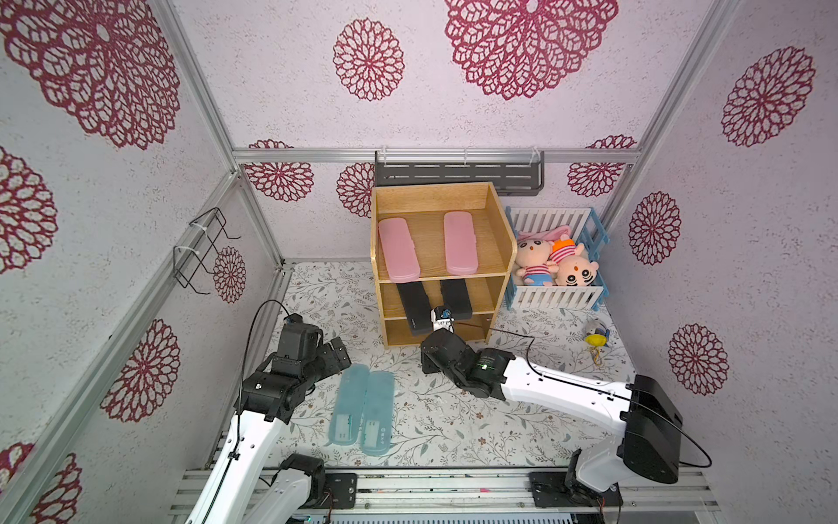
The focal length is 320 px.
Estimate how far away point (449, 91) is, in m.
0.84
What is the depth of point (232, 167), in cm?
95.6
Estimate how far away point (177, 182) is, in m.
0.76
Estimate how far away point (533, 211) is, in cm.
111.1
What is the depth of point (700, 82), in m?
0.78
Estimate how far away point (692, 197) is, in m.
0.81
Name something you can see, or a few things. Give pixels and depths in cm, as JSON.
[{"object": "pink striped plush doll", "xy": [534, 250], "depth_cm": 105.1}, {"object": "yellow grey keychain toy", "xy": [599, 338], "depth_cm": 97.4}, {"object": "blue white toy crib", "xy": [585, 226], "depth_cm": 115.5}, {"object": "aluminium base rail", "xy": [466, 490], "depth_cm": 76.9}, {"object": "orange hat plush doll", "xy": [566, 260], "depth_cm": 106.1}]
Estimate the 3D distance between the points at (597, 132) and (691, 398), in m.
0.75
